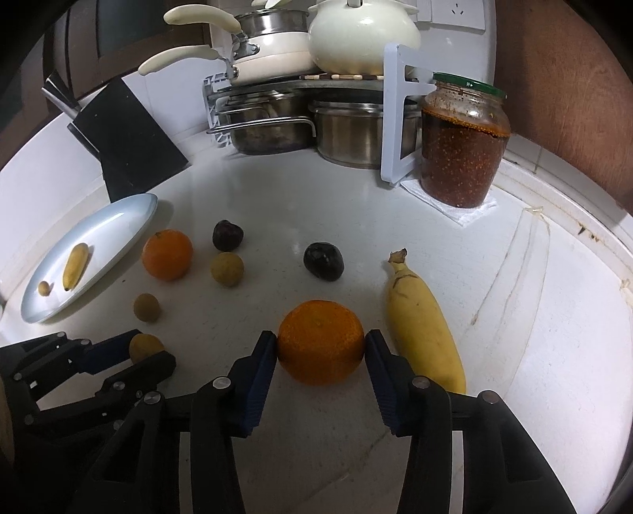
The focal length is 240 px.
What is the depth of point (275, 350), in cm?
11.7
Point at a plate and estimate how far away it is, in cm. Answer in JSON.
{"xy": [113, 241], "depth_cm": 24.1}
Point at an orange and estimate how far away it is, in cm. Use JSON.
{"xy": [321, 336], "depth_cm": 11.0}
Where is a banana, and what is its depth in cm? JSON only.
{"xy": [418, 327], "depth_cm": 12.2}
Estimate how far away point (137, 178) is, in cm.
31.9
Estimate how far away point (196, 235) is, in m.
0.233
